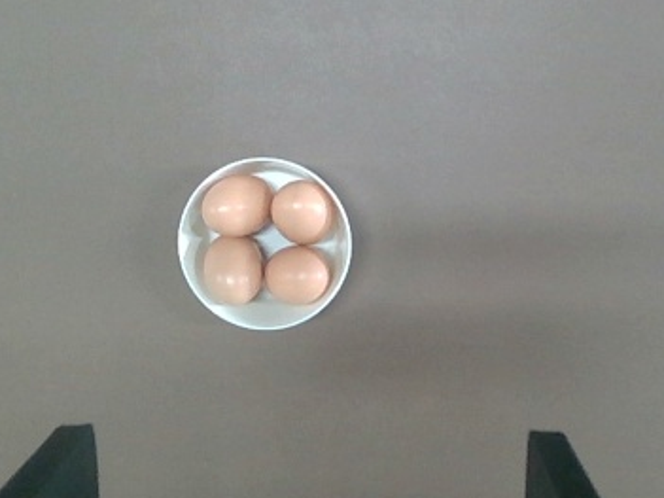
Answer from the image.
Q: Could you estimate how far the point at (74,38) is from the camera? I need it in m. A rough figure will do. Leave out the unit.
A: 0.53
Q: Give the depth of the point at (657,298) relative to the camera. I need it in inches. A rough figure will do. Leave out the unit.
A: 21
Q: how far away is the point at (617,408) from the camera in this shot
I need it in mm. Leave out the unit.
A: 552
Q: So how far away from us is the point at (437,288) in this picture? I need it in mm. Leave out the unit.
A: 545
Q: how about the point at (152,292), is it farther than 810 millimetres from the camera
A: Nope
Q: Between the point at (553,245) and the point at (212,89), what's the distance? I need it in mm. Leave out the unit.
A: 274
